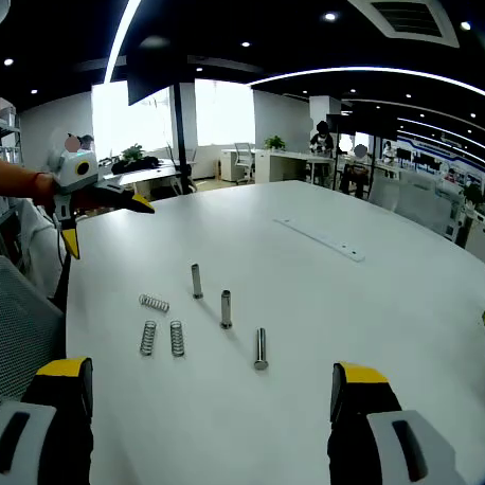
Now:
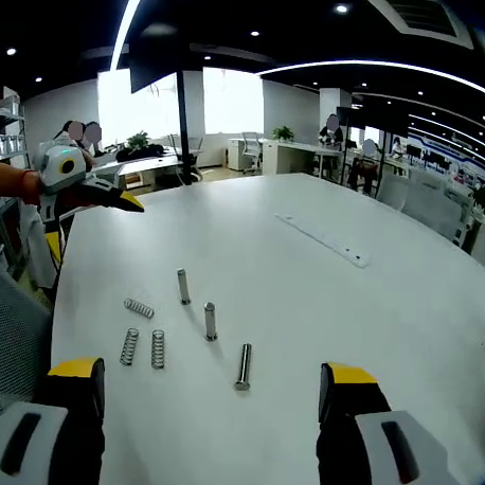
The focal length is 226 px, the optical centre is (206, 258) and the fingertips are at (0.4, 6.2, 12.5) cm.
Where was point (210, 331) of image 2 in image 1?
[225, 319]
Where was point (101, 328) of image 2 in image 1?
[114, 325]
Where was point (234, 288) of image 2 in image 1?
[241, 285]
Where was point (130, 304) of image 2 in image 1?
[145, 300]
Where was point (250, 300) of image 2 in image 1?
[258, 292]
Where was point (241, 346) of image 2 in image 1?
[255, 331]
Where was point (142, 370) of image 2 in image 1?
[162, 358]
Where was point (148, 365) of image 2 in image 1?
[168, 354]
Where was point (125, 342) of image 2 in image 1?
[143, 334]
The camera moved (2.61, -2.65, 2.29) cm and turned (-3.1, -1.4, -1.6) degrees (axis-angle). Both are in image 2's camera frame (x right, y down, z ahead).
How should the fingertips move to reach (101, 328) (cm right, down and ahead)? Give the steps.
Match in image 1: (114, 325)
Lens distortion: too large to triangulate
Depth ≈ 29.8 cm
Right of the camera ≈ -15.6 cm
Down from the camera ≈ 10.4 cm
Offset = (right, down, depth) - fingertips = (-15.6, 10.4, 29.8) - (0.4, 6.2, 12.5) = (-16.0, 4.2, 17.3) cm
Between the fingers? no
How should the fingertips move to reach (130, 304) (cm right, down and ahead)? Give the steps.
Match in image 1: (145, 300)
Lens distortion: too large to triangulate
Depth ≈ 33.6 cm
Right of the camera ≈ -11.8 cm
Down from the camera ≈ 7.2 cm
Offset = (right, down, depth) - fingertips = (-11.8, 7.2, 33.6) - (0.4, 6.2, 12.5) = (-12.2, 1.0, 21.1) cm
Between the fingers? no
